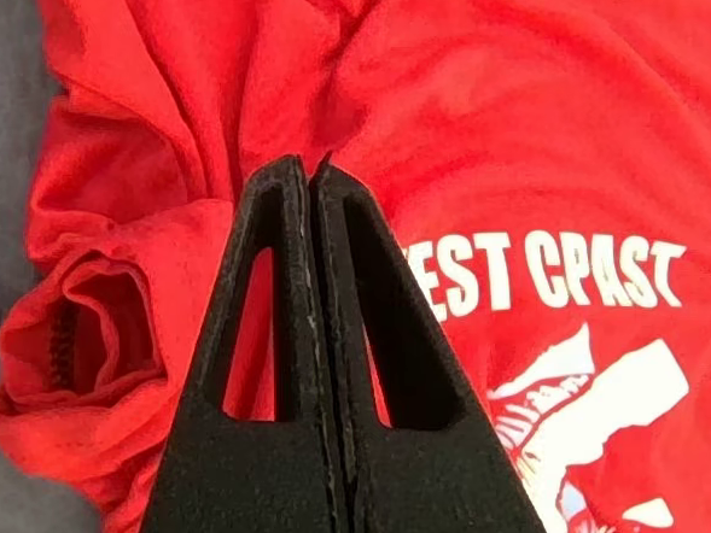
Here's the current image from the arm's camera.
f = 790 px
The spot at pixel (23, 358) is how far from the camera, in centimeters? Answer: about 18.2 centimeters
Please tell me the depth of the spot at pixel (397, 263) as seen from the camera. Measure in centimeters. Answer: about 10.8 centimeters
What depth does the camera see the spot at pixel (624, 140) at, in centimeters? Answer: about 28.6 centimeters
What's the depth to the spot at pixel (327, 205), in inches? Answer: about 4.3 inches
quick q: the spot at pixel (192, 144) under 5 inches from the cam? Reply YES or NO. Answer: NO
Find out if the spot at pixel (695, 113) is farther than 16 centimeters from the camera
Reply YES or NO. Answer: YES
